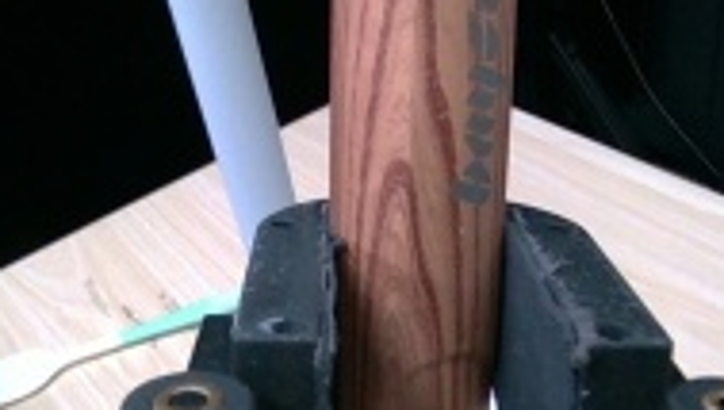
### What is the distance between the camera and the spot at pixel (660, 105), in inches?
Approximately 61.5 in.

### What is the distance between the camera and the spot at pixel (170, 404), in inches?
Approximately 2.7 in.

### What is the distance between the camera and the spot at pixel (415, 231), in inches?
Approximately 3.6 in.

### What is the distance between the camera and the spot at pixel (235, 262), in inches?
Approximately 21.9 in.

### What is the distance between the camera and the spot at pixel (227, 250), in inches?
Approximately 22.3 in.

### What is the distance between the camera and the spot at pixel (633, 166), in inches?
Approximately 22.9 in.

